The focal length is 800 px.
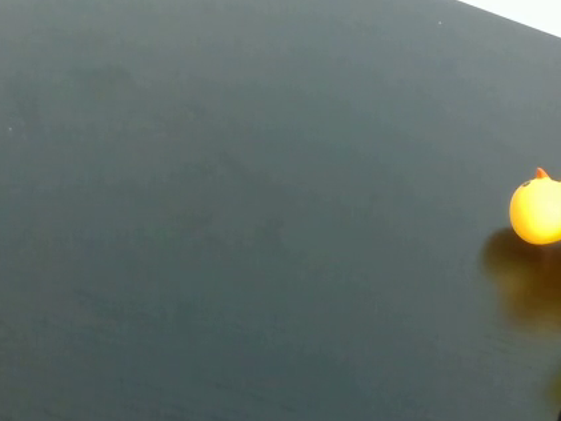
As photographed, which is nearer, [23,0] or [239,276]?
[239,276]

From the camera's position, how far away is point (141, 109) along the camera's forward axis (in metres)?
0.36

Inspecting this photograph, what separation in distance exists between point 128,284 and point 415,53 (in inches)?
10.74

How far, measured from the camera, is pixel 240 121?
379mm

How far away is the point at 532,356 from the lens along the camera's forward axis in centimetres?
31.2

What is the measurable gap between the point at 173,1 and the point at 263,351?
0.24 meters

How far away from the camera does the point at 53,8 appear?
0.41 meters

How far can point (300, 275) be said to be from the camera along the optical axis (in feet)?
1.02

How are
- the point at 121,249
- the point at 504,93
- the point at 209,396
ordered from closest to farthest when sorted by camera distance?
the point at 209,396 < the point at 121,249 < the point at 504,93

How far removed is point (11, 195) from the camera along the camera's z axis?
300mm

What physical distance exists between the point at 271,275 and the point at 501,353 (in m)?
0.10

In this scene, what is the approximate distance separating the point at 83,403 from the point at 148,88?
0.18 m

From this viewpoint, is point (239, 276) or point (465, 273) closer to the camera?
point (239, 276)

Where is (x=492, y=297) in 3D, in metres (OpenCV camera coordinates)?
(0.088, 0.036, 0.333)

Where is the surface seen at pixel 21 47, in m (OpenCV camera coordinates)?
(-0.116, -0.073, 0.375)

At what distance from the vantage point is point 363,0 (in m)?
0.52

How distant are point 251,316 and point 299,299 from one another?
2.2 cm

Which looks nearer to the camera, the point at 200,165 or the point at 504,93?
the point at 200,165

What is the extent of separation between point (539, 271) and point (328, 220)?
99mm

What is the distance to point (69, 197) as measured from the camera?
12.10 inches

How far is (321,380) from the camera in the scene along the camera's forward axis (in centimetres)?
27.3

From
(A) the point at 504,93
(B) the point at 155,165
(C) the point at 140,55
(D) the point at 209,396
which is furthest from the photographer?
(A) the point at 504,93

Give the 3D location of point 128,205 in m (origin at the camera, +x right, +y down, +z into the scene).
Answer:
(-0.058, -0.002, 0.313)
